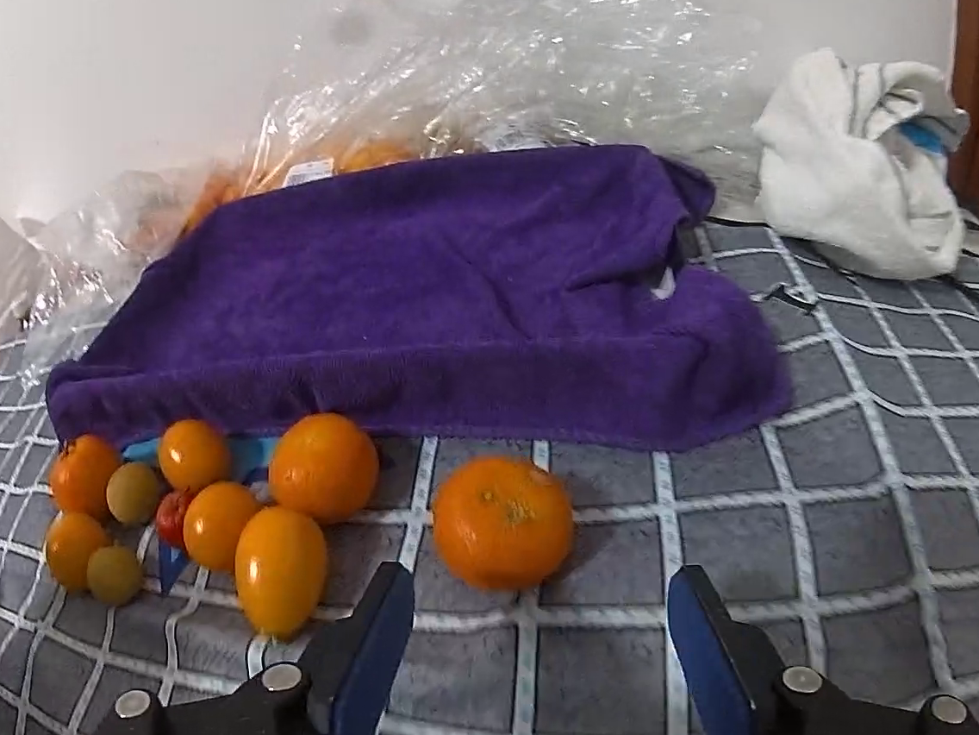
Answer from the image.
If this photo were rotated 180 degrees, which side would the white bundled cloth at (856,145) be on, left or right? Left
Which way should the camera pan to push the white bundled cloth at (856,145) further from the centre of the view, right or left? Left
